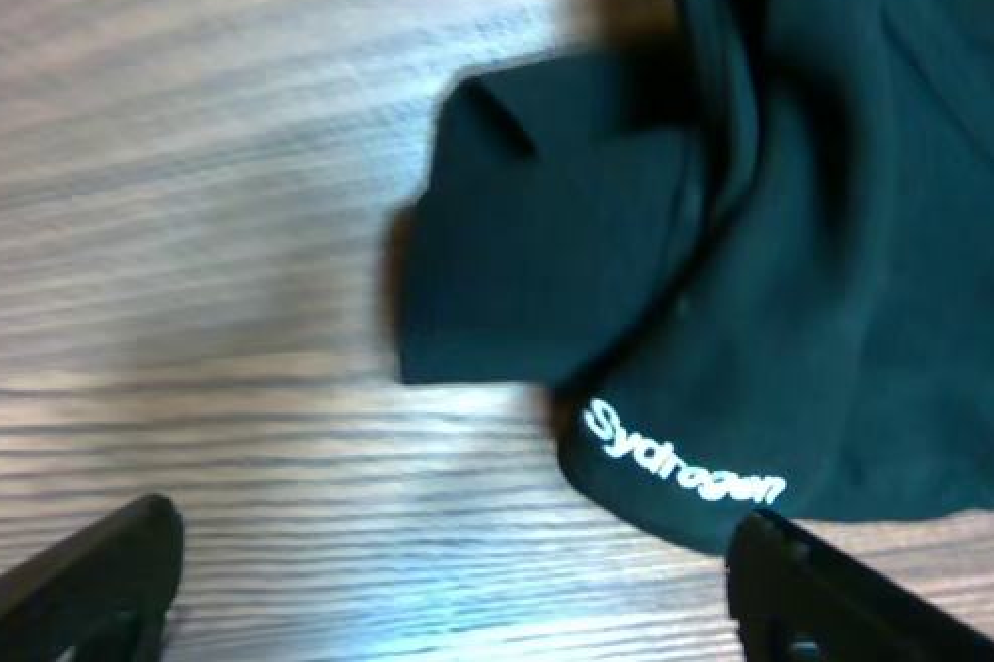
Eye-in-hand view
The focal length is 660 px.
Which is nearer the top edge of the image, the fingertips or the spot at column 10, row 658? the fingertips
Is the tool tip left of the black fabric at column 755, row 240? yes
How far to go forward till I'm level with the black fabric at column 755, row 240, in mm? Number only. 49
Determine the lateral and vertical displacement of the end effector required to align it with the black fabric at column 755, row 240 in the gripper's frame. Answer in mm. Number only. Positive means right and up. [58, 27]
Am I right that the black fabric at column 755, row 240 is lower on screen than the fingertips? no
